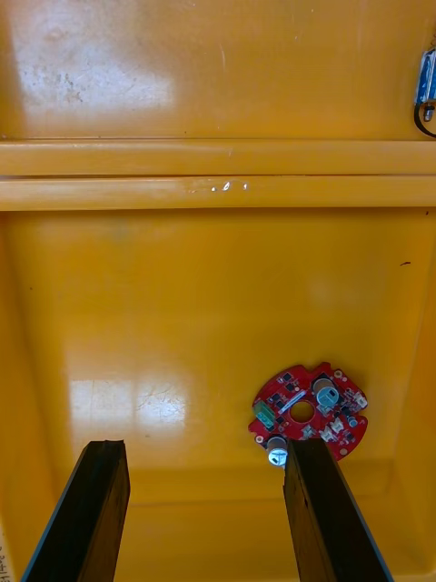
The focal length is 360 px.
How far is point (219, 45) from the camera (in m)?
0.210
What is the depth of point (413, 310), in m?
0.268
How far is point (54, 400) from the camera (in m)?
0.282
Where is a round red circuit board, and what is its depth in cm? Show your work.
Pixel: (297, 403)
Edge pixels: (255, 398), (364, 416)
Apparent span = √((364 − 255)² + (416 − 398)²) = 110 px
True span ≈ 9.0 cm
Depth = focal length × true span ÷ apparent span = 360 × 9.0 ÷ 110 = 29.5 cm
